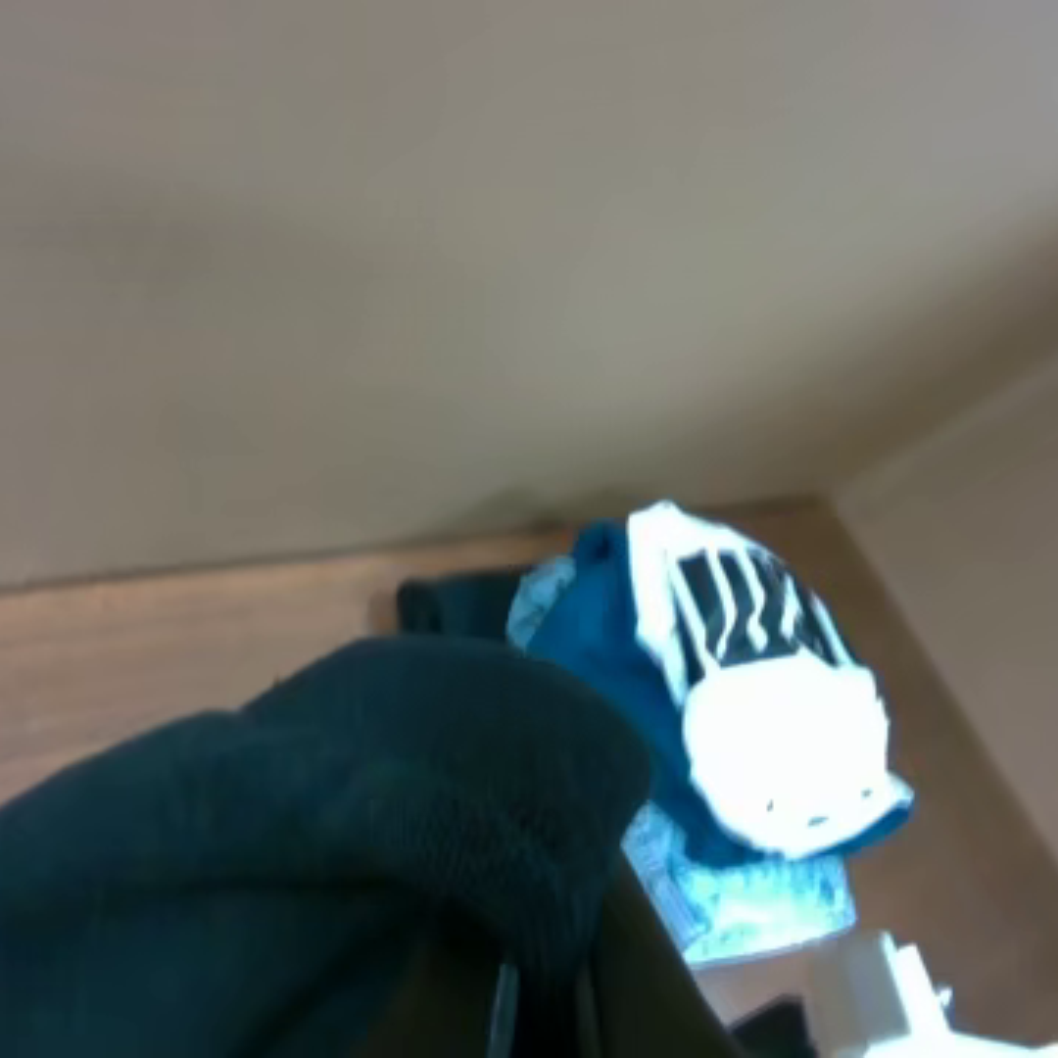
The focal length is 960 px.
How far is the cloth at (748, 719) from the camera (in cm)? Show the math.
Actual size ≈ 26.0 cm
Endpoints: (597, 528), (852, 851)
Size in the image = √((852 - 597)² + (851 - 528)²) = 412 px
Distance = focal length × actual size / size in the image = 960 × 26.0 / 412 = 60.6 cm
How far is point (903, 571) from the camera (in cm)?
96.5
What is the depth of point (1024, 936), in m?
0.793
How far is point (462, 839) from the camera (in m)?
0.082
